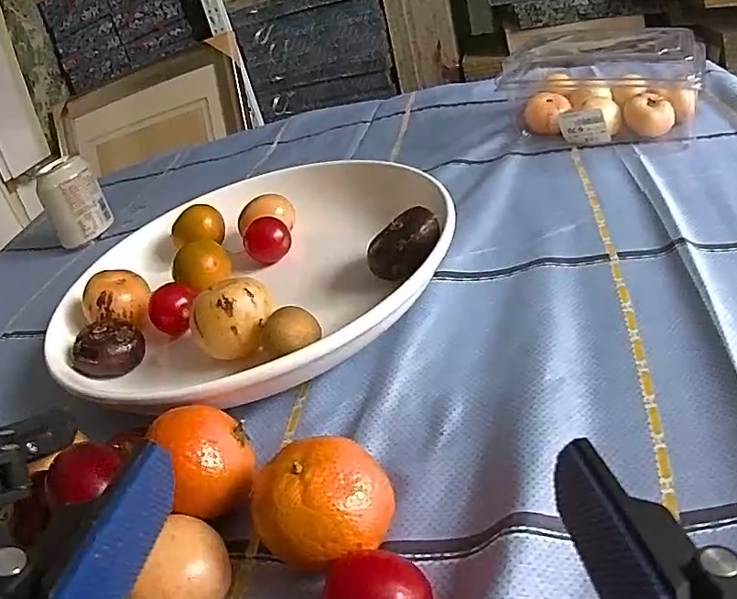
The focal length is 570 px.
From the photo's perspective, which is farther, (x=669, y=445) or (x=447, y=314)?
(x=447, y=314)

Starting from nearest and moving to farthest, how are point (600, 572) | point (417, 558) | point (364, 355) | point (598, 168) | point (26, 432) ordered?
point (600, 572), point (417, 558), point (26, 432), point (364, 355), point (598, 168)

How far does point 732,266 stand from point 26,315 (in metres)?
0.520

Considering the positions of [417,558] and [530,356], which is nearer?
[417,558]

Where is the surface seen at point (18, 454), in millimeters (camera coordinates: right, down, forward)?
(-124, 55, 167)

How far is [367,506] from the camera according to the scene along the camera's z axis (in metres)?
0.168

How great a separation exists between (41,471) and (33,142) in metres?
1.631

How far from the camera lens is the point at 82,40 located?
4.771 ft

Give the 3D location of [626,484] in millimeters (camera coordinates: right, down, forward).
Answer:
(91, 65, 175)

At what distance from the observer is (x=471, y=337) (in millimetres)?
264

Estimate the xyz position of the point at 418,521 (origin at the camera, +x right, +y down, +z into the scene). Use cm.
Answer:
(1.8, 7.9, 18.9)

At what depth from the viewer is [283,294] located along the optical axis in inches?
13.02

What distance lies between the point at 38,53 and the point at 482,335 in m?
1.787

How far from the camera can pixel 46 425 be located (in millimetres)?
217

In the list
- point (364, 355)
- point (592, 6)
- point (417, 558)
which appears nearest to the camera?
point (417, 558)

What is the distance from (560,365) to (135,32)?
163.4 cm

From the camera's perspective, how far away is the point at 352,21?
1.290m

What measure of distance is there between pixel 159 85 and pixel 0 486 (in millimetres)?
1422

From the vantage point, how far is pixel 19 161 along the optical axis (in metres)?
1.412

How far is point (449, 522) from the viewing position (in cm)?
18.5

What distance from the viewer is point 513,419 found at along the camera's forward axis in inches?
8.46

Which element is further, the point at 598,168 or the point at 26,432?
the point at 598,168

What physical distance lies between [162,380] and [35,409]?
0.355 ft
